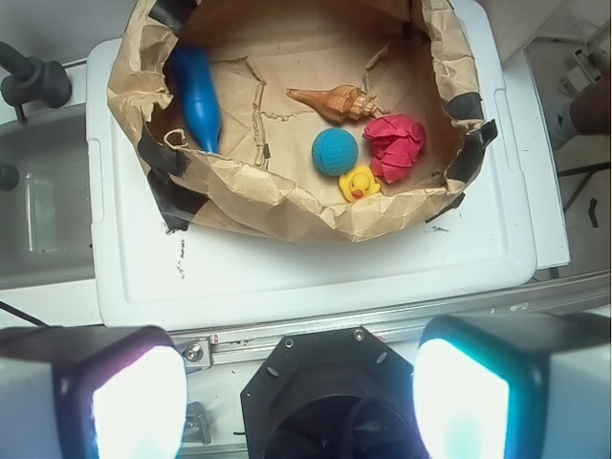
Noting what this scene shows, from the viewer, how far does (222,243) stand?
308mm

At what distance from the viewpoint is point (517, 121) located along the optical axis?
31.5cm

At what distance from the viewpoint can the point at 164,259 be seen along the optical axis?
0.31 m

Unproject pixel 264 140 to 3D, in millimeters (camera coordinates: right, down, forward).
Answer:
(-25, -90, 301)

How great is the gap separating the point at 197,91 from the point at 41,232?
0.26 m

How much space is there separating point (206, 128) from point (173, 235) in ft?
0.35

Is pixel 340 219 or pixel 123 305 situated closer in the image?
pixel 340 219

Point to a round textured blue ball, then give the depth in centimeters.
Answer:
(336, 151), 27.1 centimeters

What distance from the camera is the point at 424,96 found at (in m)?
0.28

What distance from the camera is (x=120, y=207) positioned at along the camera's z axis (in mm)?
314

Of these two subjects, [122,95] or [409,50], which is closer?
[122,95]

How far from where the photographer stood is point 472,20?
318mm

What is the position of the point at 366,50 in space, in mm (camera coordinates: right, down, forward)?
(74, -180, 300)

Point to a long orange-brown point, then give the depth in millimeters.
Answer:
(338, 101), 283 millimeters

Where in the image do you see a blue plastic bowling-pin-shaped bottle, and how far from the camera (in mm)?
[198,96], 283 mm

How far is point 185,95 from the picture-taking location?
0.930 ft

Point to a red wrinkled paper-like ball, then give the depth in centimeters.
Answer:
(394, 143), 26.4 centimeters

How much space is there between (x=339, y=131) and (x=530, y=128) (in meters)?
0.22

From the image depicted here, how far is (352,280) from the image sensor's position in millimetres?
305

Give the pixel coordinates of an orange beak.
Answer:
[357, 194]

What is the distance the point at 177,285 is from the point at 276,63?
0.783 feet
